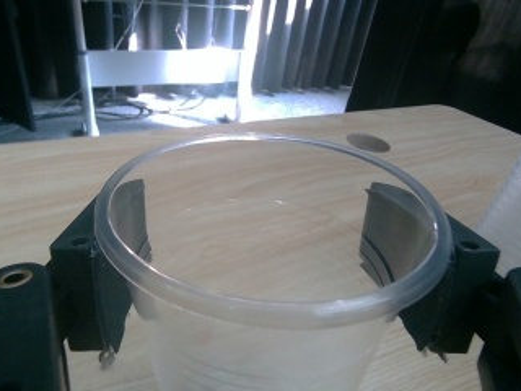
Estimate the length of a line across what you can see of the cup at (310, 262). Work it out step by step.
Real span ≈ 6.3 cm
Opposite edges: (111, 262), (446, 262)
Span in pixels = 446 − 111 = 335 px
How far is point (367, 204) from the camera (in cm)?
11.6
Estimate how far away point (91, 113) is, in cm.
153.8
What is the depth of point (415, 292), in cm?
6.3
